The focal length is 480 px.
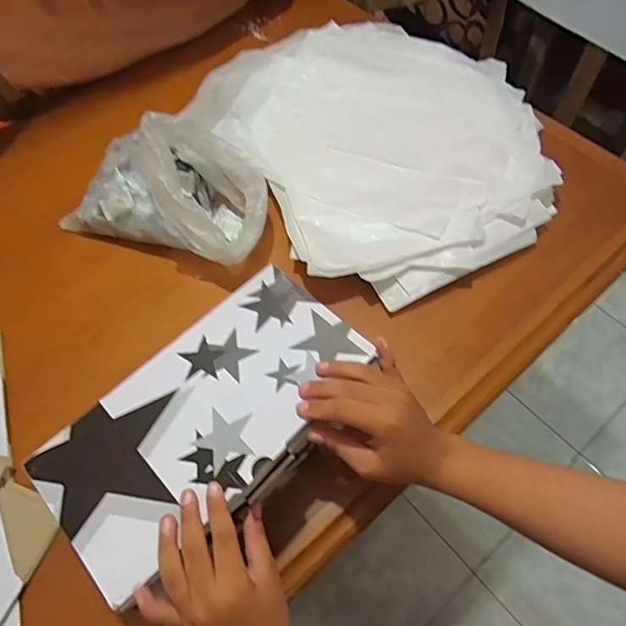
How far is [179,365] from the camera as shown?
43.6 cm

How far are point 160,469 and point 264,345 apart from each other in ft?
0.441

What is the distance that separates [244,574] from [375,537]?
86.6 centimetres

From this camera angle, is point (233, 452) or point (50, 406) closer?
point (233, 452)

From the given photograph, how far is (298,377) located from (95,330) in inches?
11.87

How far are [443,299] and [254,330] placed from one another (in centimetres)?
24.3

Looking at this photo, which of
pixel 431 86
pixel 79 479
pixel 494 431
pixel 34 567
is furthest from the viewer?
pixel 494 431

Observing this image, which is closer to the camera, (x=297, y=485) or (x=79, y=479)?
(x=79, y=479)

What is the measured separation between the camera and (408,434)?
37.6cm

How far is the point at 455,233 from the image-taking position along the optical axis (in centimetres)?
55.5

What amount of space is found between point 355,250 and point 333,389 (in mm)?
223

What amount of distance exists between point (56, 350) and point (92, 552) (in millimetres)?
282

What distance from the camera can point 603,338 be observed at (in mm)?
1343

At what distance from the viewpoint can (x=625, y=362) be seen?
1320mm

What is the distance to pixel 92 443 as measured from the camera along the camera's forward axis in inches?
15.95

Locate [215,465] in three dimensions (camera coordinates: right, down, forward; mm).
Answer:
(-79, 123, 389)

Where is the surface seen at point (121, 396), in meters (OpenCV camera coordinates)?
(-0.169, 0.073, 0.425)

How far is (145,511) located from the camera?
1.225 ft

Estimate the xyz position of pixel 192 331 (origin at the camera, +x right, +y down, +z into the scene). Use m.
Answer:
(-0.113, 0.017, 0.454)

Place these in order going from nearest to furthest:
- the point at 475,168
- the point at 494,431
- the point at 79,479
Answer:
the point at 79,479 < the point at 475,168 < the point at 494,431

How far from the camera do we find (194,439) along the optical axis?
403 mm

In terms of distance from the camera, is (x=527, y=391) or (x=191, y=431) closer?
(x=191, y=431)

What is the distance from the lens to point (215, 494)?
1.206 ft
